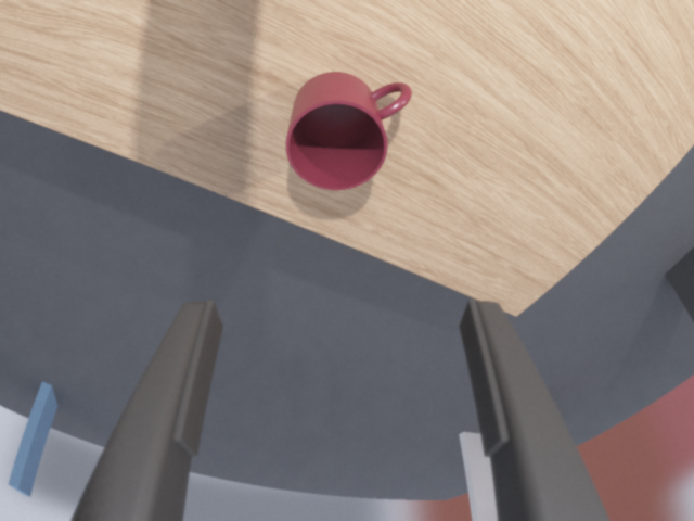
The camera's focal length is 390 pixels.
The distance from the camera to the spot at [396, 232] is 51.3 centimeters.
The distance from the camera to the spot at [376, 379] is 214.0 centimeters.
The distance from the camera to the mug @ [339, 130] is 40.4 centimeters.
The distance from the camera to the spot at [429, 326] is 179.8 centimeters.
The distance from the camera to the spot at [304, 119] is 39.3 centimeters.
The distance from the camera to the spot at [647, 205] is 131.8 centimeters.
